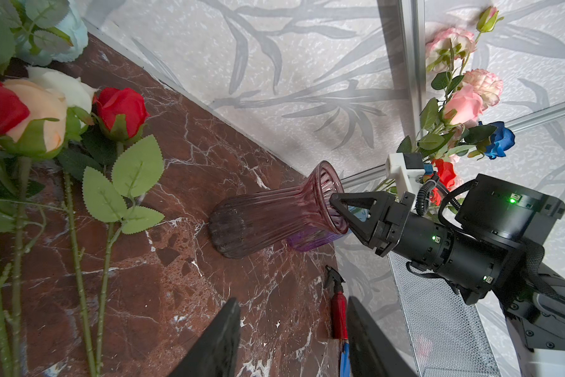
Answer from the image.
> If the red rose near (x=116, y=102) were nudged slightly rightward in the image, would it get farther sideways from the maroon vase near (x=253, y=220)?
no
> Were this image turned on its side counterclockwise, would the red rose near (x=116, y=102) be shown above or below the maroon vase near (x=253, y=220)?
below
> If the image is read out row by row starting from the top, is the red rose near (x=116, y=102) reached before the maroon vase near (x=253, y=220)?
yes
